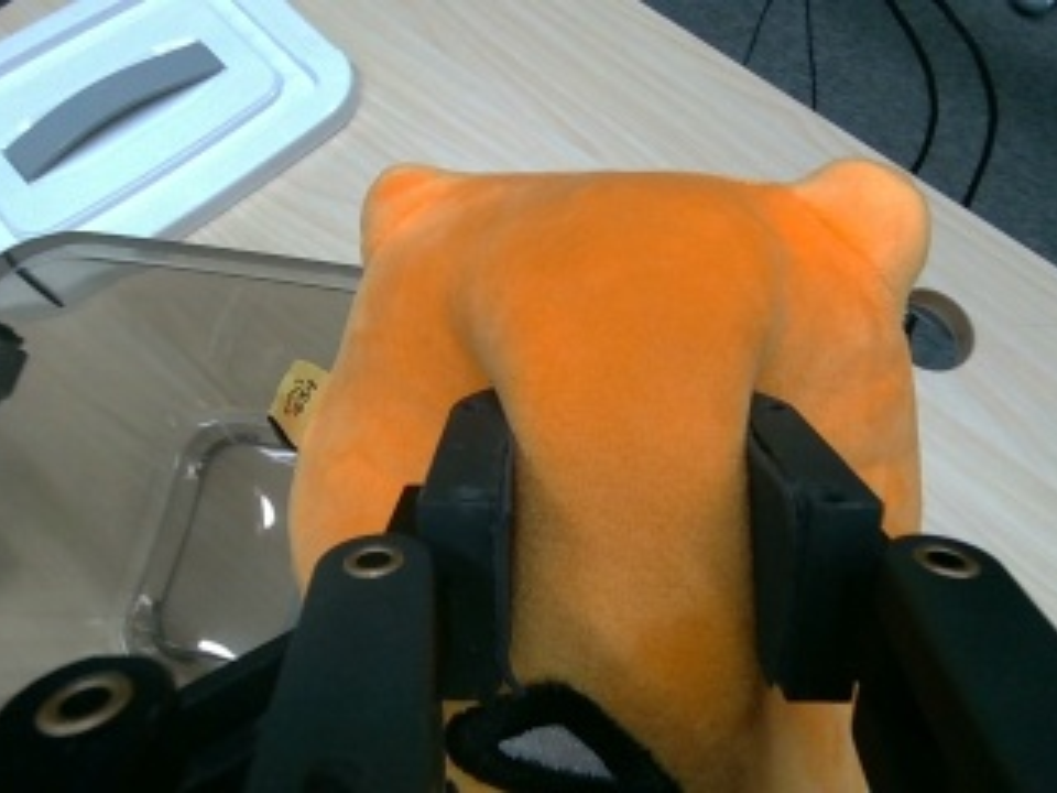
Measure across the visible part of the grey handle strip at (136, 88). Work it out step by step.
True size ≈ 12.5 cm
Edge pixels: (10, 163), (206, 47)
Size in pixels = √((206 − 10)² + (163 − 47)²) = 228 px
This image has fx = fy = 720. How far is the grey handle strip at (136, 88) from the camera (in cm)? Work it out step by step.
Distance = focal length × true size ÷ size in pixels = 720 × 12.5 ÷ 228 = 39.5 cm
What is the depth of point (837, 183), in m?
0.126
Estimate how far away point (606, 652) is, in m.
0.084
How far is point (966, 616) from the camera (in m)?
0.062
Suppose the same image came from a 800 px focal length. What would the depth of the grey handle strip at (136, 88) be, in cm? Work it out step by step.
Distance = focal length × true size ÷ size in pixels = 800 × 12.5 ÷ 228 = 43.9 cm
